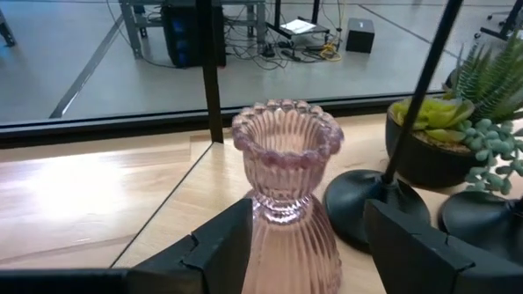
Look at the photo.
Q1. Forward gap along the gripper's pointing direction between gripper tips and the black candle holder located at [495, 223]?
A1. about 4.6 cm

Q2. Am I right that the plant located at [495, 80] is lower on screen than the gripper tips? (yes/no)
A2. no

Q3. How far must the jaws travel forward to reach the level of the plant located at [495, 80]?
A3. about 15.0 cm

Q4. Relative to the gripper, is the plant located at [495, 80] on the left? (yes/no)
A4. no

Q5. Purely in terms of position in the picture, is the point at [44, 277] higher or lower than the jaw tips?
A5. lower

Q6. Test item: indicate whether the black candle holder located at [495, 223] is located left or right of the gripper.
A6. right

